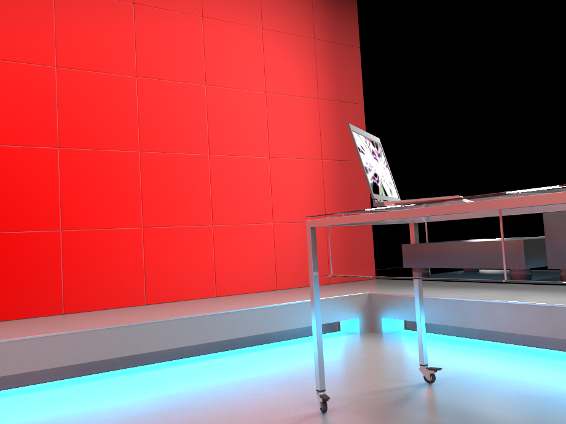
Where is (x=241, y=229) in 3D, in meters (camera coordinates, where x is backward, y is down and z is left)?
(-3.93, 0.13, 0.30)

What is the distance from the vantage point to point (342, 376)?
2.40m

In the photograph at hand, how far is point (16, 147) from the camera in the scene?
3.16 m

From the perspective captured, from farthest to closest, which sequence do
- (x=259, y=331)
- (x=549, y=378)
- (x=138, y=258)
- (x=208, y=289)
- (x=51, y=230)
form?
1. (x=208, y=289)
2. (x=138, y=258)
3. (x=51, y=230)
4. (x=259, y=331)
5. (x=549, y=378)

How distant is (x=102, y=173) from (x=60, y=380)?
132 centimetres

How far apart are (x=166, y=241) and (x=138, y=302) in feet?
1.41

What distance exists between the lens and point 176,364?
2.85 meters

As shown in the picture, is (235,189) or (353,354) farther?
(235,189)

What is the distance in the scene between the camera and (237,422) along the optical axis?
6.09 ft

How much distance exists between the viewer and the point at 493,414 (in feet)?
5.87

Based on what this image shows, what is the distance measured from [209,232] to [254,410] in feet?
6.37

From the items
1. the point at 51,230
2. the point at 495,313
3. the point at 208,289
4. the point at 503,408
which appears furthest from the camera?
the point at 208,289

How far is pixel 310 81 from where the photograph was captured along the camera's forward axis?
4.39 metres

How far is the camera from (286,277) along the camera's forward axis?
13.5ft

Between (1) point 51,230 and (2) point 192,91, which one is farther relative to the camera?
(2) point 192,91

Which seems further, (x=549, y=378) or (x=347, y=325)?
(x=347, y=325)

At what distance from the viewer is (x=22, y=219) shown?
10.3ft

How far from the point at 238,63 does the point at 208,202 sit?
1.08 m

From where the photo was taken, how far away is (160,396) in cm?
225

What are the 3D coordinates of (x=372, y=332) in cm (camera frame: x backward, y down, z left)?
(-345, 77, -56)

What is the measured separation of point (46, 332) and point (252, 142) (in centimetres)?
205

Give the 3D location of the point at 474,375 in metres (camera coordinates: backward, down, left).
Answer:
(-2.28, 0.69, -0.80)

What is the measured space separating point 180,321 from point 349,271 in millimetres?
1976
